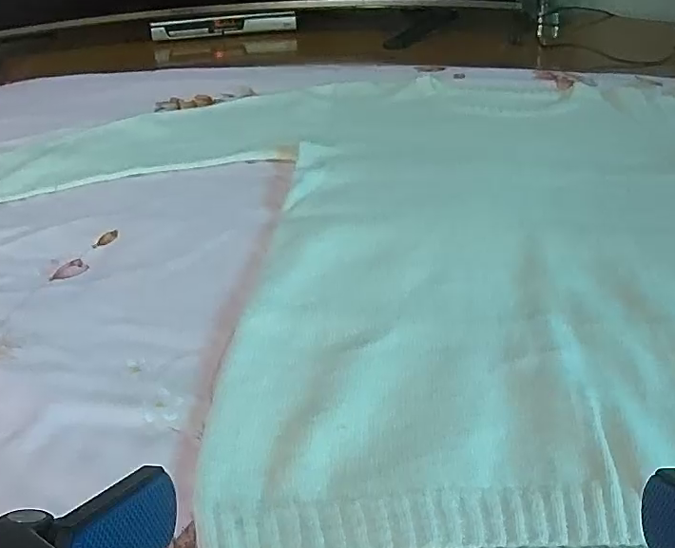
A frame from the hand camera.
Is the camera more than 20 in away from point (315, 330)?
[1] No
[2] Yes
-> 1
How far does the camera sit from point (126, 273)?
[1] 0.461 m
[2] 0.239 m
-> 1
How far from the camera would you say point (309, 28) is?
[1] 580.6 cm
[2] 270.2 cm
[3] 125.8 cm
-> 3
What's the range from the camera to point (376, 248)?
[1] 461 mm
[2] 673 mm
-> 1
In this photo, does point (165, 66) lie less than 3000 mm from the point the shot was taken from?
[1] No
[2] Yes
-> 2
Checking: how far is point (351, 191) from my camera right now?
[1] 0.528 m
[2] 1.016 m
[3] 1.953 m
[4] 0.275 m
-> 1
